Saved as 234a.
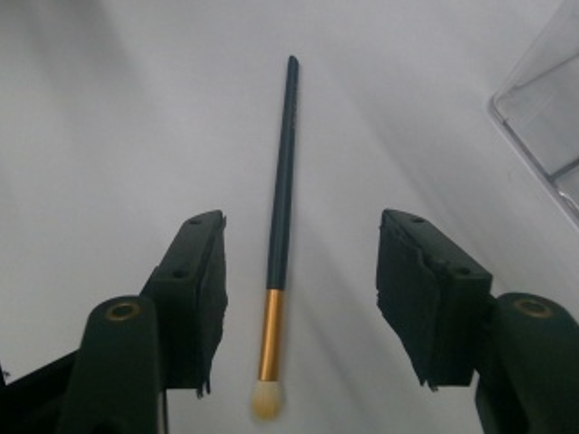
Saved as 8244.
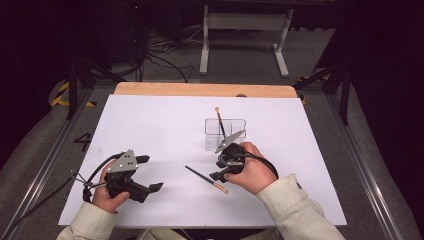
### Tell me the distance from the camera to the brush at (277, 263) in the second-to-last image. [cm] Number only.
16.2

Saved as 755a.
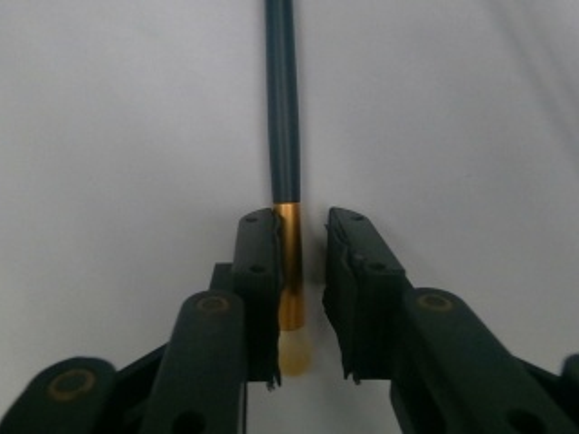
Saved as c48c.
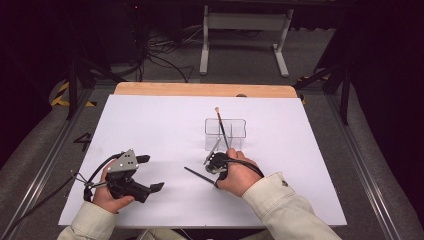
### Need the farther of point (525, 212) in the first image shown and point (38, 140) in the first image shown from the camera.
point (38, 140) in the first image shown

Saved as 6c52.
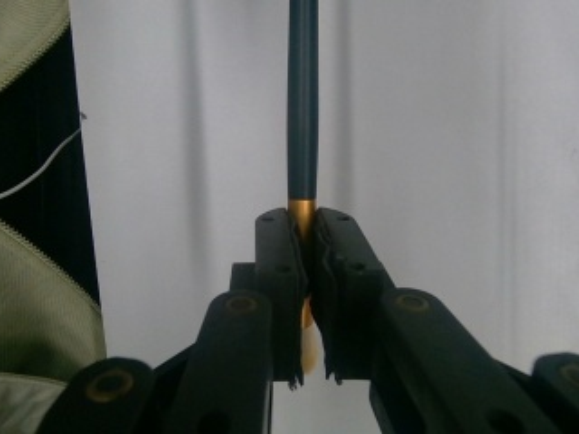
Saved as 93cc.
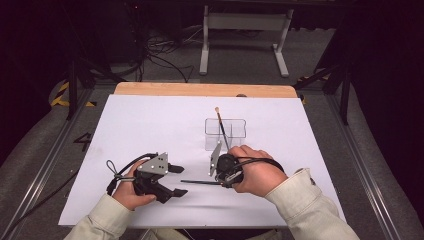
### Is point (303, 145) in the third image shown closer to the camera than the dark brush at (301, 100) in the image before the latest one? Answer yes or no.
no

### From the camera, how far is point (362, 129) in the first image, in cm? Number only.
18.1

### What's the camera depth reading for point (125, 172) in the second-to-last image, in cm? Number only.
17.7

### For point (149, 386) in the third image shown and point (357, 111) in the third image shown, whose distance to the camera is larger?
point (357, 111) in the third image shown

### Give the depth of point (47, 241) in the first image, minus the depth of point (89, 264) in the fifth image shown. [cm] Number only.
-5.5

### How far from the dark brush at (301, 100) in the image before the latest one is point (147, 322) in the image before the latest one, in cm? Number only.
14.5

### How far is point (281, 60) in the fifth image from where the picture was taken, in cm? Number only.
17.9

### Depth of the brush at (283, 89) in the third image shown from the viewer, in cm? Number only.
10.4

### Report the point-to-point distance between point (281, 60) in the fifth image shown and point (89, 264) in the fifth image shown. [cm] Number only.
16.4

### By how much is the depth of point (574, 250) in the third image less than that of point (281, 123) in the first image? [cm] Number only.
7.4

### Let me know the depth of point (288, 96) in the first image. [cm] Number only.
18.5

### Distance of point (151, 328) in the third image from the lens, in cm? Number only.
11.6

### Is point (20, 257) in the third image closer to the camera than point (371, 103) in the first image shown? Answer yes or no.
yes

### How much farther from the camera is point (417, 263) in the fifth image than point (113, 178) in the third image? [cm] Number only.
8.3

